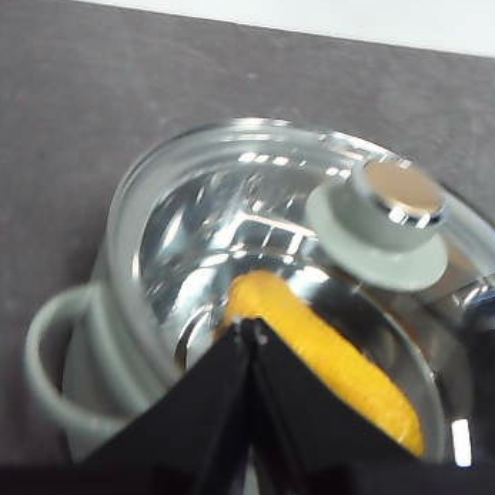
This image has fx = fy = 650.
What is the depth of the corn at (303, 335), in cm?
35.0
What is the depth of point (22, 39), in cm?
65.0
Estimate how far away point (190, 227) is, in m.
0.371
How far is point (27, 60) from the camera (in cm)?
62.5
